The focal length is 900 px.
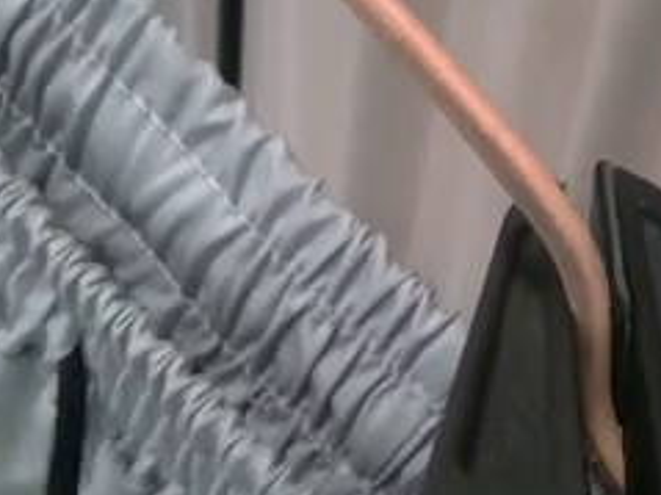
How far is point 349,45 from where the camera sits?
1419 millimetres

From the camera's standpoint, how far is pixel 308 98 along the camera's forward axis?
154.2 cm

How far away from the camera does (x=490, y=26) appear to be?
1.268 metres

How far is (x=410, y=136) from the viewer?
1.462 metres

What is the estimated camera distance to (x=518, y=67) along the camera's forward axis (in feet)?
4.156

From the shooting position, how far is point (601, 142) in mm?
1219

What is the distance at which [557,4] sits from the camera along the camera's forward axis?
3.876 ft

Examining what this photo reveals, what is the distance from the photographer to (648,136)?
1.174 m
